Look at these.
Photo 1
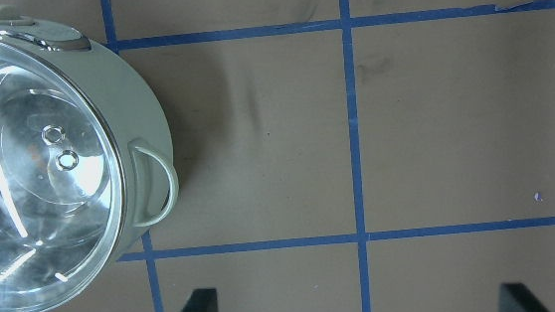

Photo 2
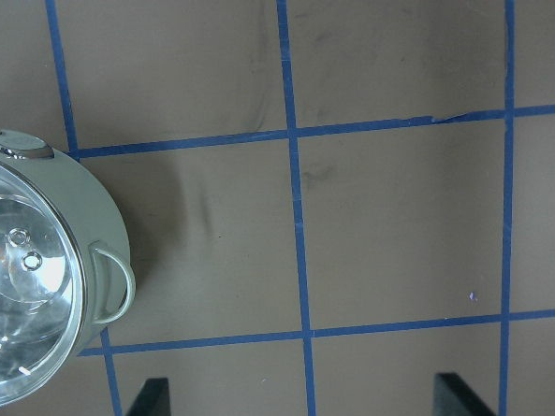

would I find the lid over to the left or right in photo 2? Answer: left
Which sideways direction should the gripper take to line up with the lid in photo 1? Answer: left
